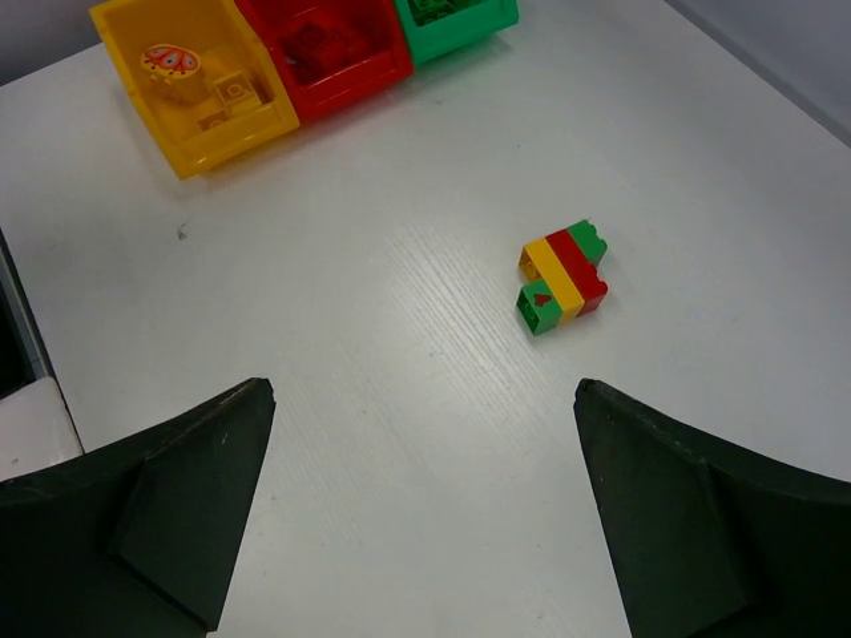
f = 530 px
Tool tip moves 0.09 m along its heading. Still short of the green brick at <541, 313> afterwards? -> yes
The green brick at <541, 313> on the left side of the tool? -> no
